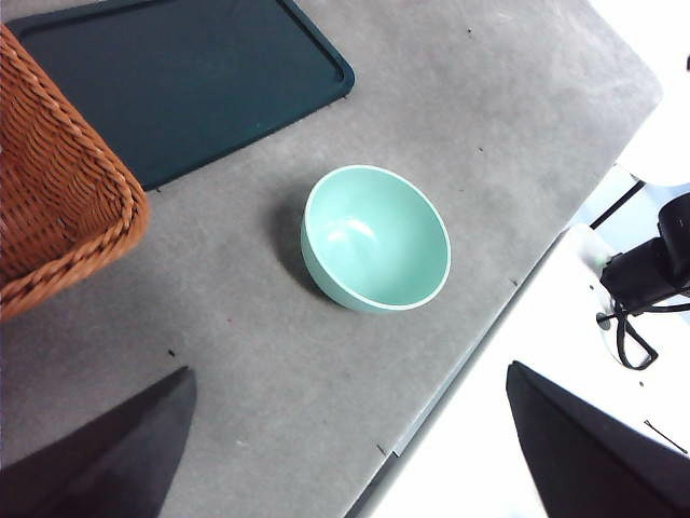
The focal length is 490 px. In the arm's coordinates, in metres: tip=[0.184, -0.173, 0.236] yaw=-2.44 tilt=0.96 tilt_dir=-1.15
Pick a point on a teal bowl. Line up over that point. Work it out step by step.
Teal bowl: at (374, 236)
Going straight down, the gripper lands at: (224, 486)
Error right in the picture ≈ 0.100 m
Error up in the picture ≈ 0.198 m
Picture right, in the arm's axes = (cos(yaw), sin(yaw)) = (cos(-2.44), sin(-2.44)) = (-0.764, -0.645)
Picture up, in the arm's axes = (-sin(yaw), cos(yaw)) = (0.645, -0.764)
Move = error right * picture right + error up * picture up = 0.100 * (-0.764, -0.645) + 0.198 * (0.645, -0.764) = (0.051, -0.216) m
Goal = tip + move = (0.184, -0.173) + (0.051, -0.216) = (0.235, -0.389) m
Length of the move = sqrt(0.051^2 + (-0.216)^2) = 0.222 m
Lined up before the move (within 0.02 m)? 0.222 >= 0.02, so no
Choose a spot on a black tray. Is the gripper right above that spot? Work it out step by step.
Black tray: at (184, 77)
Going straight down, the gripper lands at: (224, 486)
Error right in the picture ≈ -0.075 m
Error up in the picture ≈ 0.306 m
Picture right, in the arm's axes = (cos(yaw), sin(yaw)) = (cos(-2.44), sin(-2.44)) = (-0.764, -0.645)
Picture up, in the arm's axes = (-sin(yaw), cos(yaw)) = (0.645, -0.764)
Move = error right * picture right + error up * picture up = -0.075 * (-0.764, -0.645) + 0.306 * (0.645, -0.764) = (0.255, -0.185) m
Goal = tip + move = (0.184, -0.173) + (0.255, -0.185) = (0.439, -0.358) m
Length of the move = sqrt(0.255^2 + (-0.185)^2) = 0.315 m
Lined up (within 0.02 m)? 0.315 >= 0.02, so no
